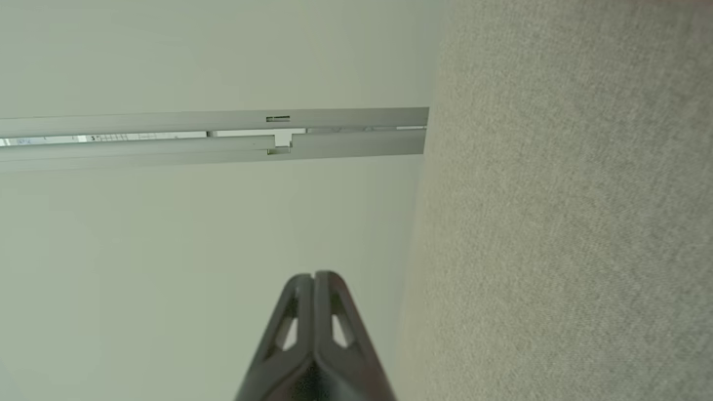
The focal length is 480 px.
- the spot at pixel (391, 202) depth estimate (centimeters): 74.9
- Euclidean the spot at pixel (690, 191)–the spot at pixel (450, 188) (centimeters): 18.2
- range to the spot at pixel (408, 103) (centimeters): 69.6
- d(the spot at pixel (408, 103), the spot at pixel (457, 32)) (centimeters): 37.5
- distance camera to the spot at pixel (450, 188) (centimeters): 33.1
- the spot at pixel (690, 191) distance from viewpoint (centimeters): 15.3
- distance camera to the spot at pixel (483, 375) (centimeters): 27.3
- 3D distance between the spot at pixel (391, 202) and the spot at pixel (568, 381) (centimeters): 55.2
